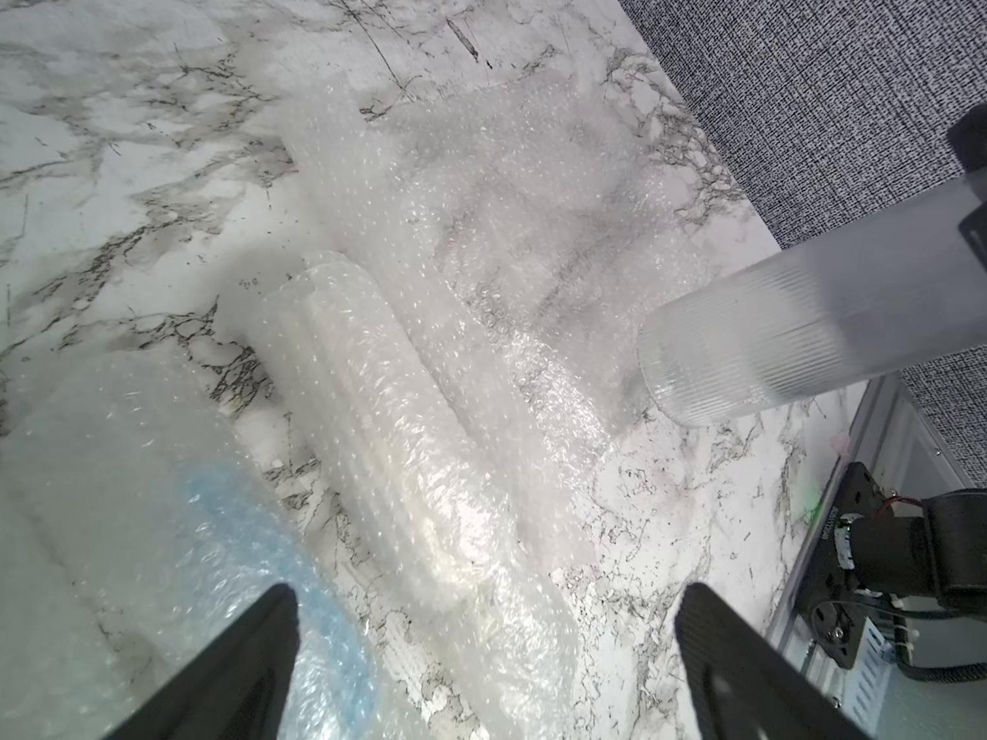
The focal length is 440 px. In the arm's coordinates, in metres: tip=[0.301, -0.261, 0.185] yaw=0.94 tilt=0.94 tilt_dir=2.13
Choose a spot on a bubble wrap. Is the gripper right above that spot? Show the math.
Bubble wrap: pixel (130, 469)
Going straight down, the gripper lands at: (340, 567)
Offset right in the image ≈ -0.094 m
Offset up in the image ≈ 0.037 m
Image right, in the arm's axes = (cos(yaw), sin(yaw)) = (cos(0.94), sin(0.94)) = (0.590, 0.808)
Image up, in the arm's axes = (-sin(yaw), cos(yaw)) = (-0.808, 0.590)
Move = offset right × image right + offset up × image up = -0.094 × (0.590, 0.808) + 0.037 × (-0.808, 0.590) = (-0.085, -0.054) m
Target = tip + move = (0.301, -0.261) + (-0.085, -0.054) = (0.216, -0.315) m
Length of the move = √((-0.085)² + (-0.054)²) = 0.101 m
Lined up (within 0.02 m)? 0.101 ≥ 0.02, so no
